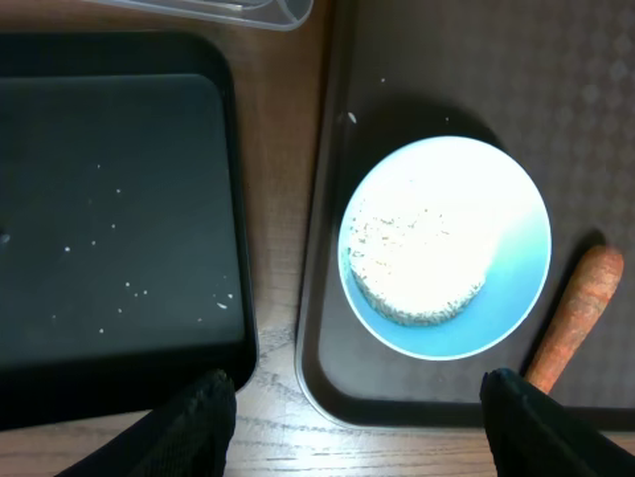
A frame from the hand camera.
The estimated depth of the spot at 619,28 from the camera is 26.9 centimetres.
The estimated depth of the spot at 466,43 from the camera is 26.1 centimetres.
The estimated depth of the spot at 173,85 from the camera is 24.9 centimetres.
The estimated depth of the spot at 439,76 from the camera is 26.2 centimetres.
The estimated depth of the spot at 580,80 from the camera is 27.0 centimetres.
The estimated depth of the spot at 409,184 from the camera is 25.5 centimetres.
